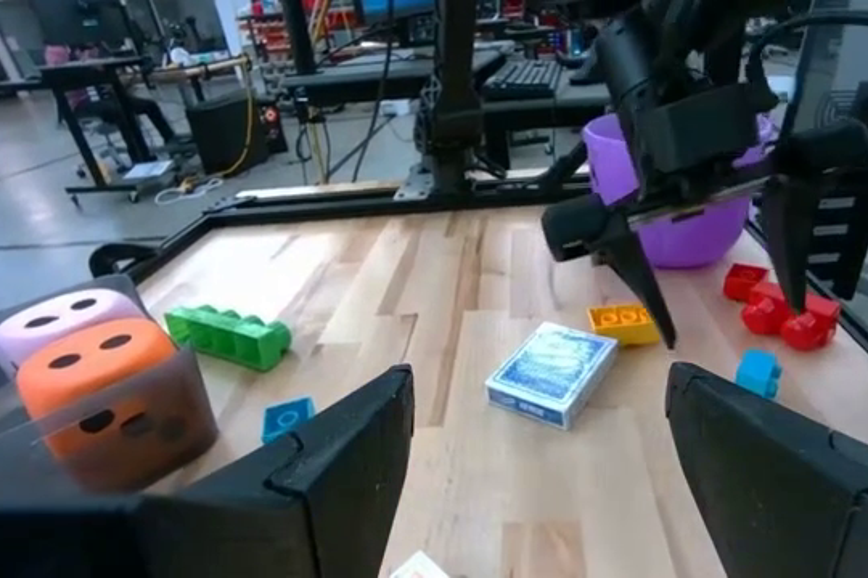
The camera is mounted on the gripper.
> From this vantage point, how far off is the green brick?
The distance between the lens and the green brick is 444 mm.
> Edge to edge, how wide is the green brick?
The width across the green brick works out to 41 mm.
